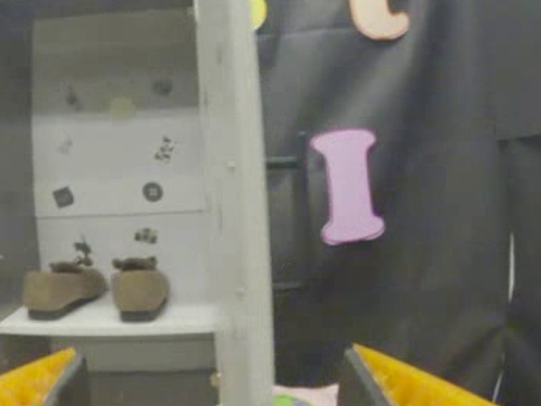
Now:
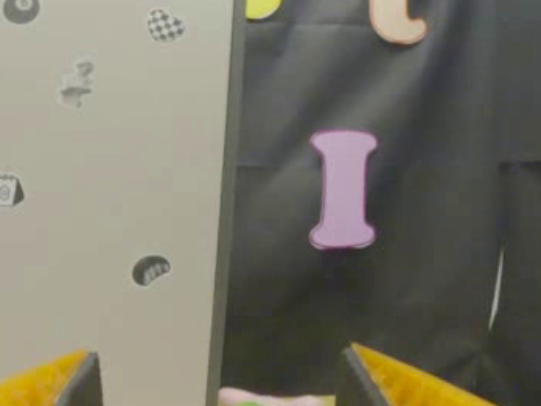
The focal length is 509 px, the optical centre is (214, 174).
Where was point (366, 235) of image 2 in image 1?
[375, 227]
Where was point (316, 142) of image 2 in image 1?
[316, 144]
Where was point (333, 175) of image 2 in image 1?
[336, 173]
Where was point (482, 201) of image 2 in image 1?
[486, 181]
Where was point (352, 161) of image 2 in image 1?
[352, 158]
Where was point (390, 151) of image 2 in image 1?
[390, 144]
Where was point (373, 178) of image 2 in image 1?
[376, 171]
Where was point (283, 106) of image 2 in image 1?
[281, 114]
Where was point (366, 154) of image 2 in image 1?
[365, 150]
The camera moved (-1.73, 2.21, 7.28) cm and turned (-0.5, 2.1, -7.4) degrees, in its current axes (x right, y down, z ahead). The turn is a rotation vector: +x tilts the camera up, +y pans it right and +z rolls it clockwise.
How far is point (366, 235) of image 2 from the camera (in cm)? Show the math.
Match in image 1: (375, 227)
Lens distortion: too large to triangulate
Depth ~ 115.8 cm
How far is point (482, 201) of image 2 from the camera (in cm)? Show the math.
Match in image 1: (486, 181)
Lens distortion: too large to triangulate
Depth ~ 118.9 cm
